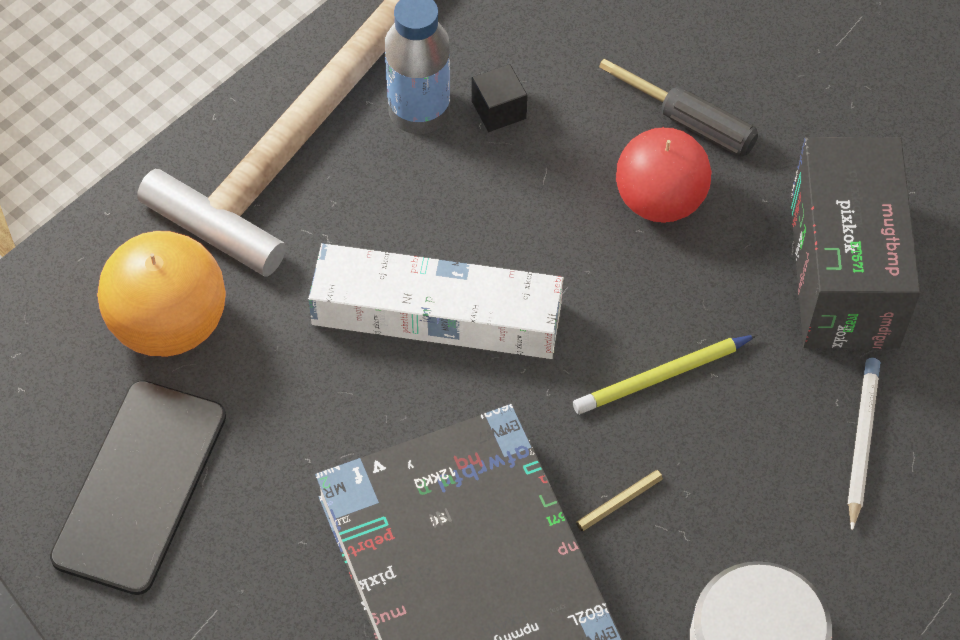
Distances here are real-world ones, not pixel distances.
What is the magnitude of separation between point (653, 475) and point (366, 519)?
0.192 metres

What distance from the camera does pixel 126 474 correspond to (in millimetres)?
1322

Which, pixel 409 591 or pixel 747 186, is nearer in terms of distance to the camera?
pixel 409 591

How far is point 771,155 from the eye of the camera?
1.462 meters

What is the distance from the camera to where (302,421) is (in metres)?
1.351

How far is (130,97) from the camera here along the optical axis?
103.30 inches

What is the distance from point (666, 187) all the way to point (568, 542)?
26.7cm

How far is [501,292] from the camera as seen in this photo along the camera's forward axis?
4.465 feet

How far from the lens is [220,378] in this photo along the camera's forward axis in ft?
4.487

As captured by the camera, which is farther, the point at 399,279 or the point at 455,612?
the point at 399,279

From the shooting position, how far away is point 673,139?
4.580 ft

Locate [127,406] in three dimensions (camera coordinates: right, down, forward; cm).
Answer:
(-23.4, 5.8, 134.7)

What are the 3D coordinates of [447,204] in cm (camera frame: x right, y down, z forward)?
(-2.3, -8.2, 143.9)

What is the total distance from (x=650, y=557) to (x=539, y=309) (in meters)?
0.182

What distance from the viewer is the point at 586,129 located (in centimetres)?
147.3

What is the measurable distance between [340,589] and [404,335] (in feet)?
0.617

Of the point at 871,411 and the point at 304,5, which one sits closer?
the point at 871,411

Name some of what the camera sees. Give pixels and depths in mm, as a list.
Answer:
- pen [659,374]: 1360 mm
- pencil [863,438]: 1337 mm
